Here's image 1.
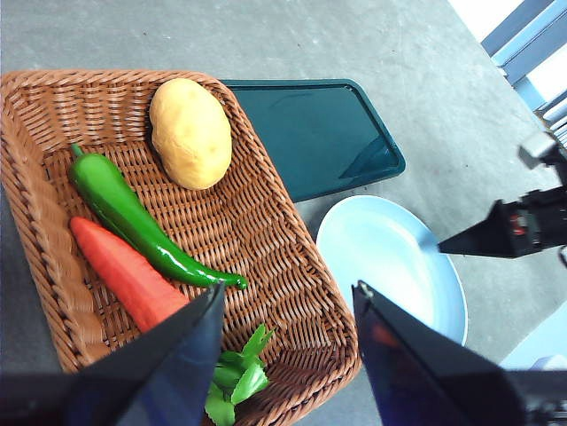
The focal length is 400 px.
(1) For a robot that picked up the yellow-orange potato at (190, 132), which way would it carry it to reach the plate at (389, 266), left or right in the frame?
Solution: right
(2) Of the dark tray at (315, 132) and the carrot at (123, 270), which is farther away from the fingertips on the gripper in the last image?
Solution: the dark tray
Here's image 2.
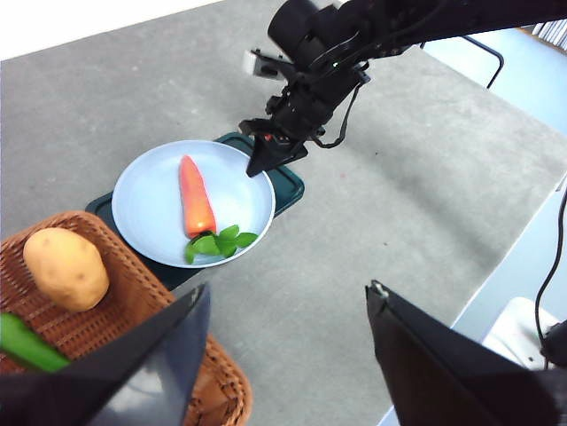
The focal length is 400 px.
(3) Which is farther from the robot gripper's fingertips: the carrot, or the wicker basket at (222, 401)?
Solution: the carrot
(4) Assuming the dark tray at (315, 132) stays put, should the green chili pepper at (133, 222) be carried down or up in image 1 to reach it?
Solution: up
